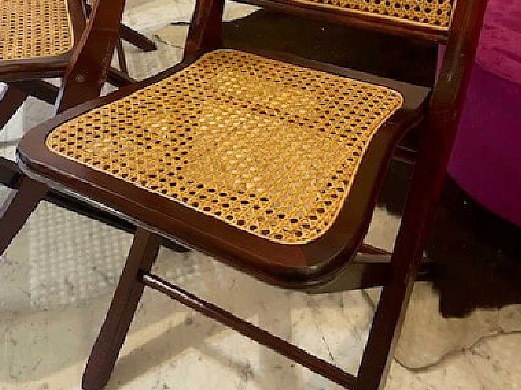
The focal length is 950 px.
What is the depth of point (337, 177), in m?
1.12
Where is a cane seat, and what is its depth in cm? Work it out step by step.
Position in the image: (238, 142)
Edges: (46, 139), (397, 121)
Span in the image = sqrt((397 - 46)**2 + (139 - 121)**2) = 351 px
Actual span ~ 44.1 cm
Depth = focal length * actual span / span in the image = 950 * 44.1 / 351 = 119.4 cm
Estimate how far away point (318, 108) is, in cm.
125.5
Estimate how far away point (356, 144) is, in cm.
117.6
